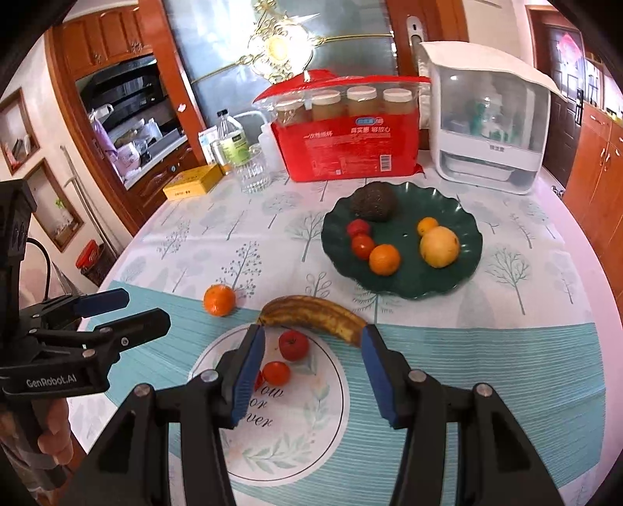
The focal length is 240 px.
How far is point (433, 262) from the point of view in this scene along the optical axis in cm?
27.5

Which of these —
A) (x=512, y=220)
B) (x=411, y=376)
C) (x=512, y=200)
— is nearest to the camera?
(x=411, y=376)

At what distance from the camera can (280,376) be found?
0.23m

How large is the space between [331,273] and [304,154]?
0.27 m

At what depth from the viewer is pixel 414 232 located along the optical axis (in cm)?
33.6

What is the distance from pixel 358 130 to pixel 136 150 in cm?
154.8

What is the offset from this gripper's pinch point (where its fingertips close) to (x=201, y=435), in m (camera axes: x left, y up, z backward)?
(0.032, -0.011, 0.080)

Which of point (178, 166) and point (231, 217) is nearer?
point (231, 217)

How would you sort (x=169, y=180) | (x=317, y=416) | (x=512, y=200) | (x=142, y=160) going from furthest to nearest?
(x=169, y=180) > (x=142, y=160) > (x=512, y=200) > (x=317, y=416)

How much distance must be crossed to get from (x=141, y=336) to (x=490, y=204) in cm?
53.5

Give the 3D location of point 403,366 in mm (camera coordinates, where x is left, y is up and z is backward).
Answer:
(-36, -40, -84)

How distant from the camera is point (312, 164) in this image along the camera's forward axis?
46.1 cm

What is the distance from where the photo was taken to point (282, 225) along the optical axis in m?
0.42

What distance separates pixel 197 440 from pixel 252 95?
2.474ft

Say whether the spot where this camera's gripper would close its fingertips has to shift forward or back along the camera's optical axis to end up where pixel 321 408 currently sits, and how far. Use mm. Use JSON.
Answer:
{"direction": "forward", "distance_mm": 86}

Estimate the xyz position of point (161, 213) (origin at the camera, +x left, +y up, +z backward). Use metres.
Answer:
(0.460, 0.167, -0.609)

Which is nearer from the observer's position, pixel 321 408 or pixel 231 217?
pixel 321 408

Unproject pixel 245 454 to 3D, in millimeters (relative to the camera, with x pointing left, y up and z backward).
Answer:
(71, -200, -190)

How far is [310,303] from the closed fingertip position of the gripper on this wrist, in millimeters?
134

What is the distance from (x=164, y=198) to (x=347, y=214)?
1.52 metres

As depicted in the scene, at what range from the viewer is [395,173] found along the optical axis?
45.5cm

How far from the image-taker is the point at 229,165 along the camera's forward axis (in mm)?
630

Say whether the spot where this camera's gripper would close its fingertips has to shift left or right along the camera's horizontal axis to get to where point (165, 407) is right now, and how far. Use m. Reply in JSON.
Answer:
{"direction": "left", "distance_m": 0.054}

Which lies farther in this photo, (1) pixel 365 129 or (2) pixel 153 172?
(2) pixel 153 172

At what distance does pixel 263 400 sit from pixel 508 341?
11.70 inches

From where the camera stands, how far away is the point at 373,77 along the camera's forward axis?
31.5 cm

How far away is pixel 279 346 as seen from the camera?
0.813ft
